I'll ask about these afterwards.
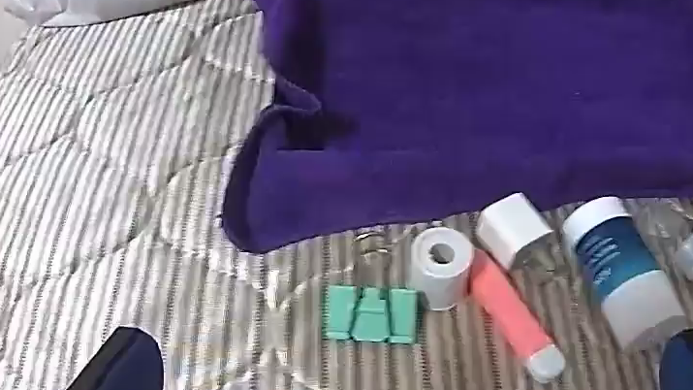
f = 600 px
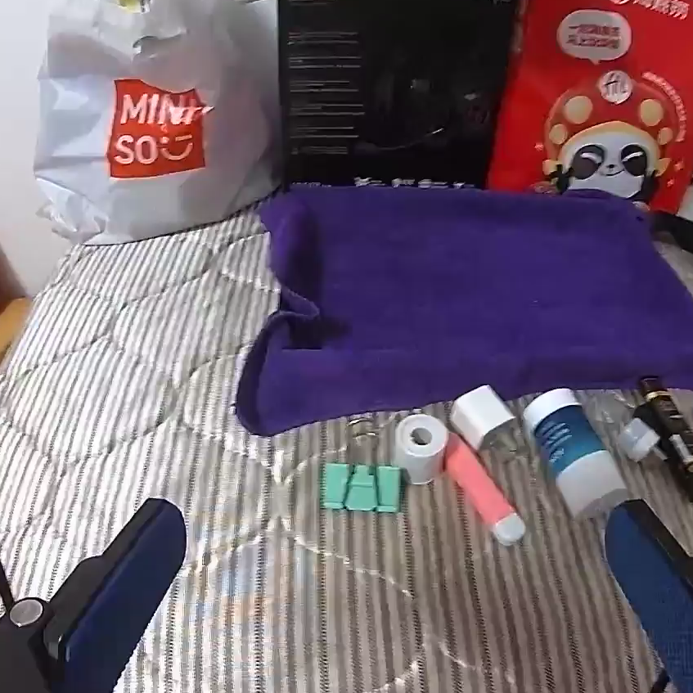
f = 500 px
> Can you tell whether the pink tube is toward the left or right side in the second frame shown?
Right
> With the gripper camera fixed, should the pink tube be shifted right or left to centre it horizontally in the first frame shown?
Left
